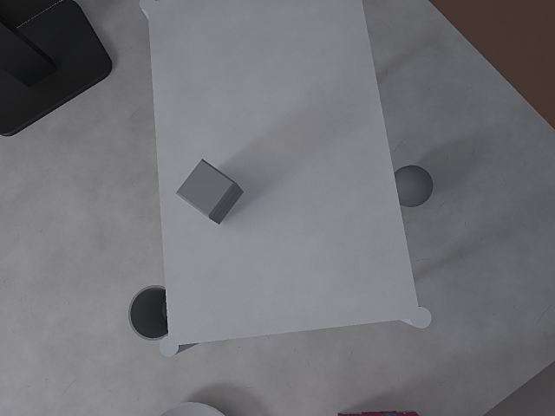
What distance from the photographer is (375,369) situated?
537mm

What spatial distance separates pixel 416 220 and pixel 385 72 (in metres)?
0.230

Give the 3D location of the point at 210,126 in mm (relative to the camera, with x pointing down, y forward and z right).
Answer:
(-64, 322, -53)

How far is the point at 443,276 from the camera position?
550mm

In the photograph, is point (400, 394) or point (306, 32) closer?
point (306, 32)

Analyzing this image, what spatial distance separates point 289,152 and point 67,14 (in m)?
0.591

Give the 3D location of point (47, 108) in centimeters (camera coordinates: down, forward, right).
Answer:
(-16.0, 65.1, -37.0)

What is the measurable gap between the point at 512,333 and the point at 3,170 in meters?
0.789

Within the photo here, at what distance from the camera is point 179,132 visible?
32.4cm

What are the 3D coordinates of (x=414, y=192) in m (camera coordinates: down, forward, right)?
(-0.020, 0.523, 0.177)

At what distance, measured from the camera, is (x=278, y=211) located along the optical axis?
30.3 centimetres

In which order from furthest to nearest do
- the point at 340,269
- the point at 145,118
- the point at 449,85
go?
the point at 145,118 > the point at 449,85 > the point at 340,269

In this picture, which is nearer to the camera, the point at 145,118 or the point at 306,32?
the point at 306,32

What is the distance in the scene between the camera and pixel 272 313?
0.290 meters

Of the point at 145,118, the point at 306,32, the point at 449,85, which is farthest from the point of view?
the point at 145,118

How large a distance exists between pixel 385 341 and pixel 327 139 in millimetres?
344

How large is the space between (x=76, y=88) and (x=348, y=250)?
56.5cm

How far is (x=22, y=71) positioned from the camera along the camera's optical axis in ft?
2.063

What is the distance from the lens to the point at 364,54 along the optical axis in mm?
320

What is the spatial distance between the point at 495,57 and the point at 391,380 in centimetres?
131.8

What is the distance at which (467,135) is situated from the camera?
0.583m

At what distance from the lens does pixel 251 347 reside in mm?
559

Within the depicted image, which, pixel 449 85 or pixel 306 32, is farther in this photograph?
pixel 449 85
